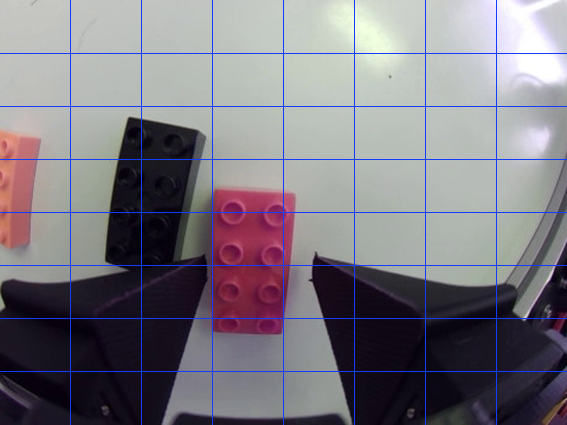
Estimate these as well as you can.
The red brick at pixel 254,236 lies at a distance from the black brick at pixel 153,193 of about 0.05 m.
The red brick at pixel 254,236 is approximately 0.04 m in width.
